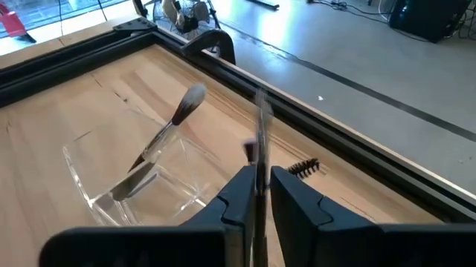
Input: To make the black frame rail at (222, 63) as far from the camera as the spiral-headed brush at (303, 167), which way would the black frame rail at (222, 63) need to move, away from the camera or toward the camera?
Output: Toward the camera.
Input: Is it true that the black frame rail at (222, 63) is closer to the camera than the spiral-headed brush at (303, 167)?
Output: No.
Input: If the image were rotated by 180 degrees, would the black frame rail at (222, 63) lie to the left or right of the spiral-headed brush at (303, 167)?
Output: Right.
Input: In 'from the camera, the black frame rail at (222, 63) is on the ___ of the spiral-headed brush at (303, 167)', which option is incorrect, left or right?
Output: Right.
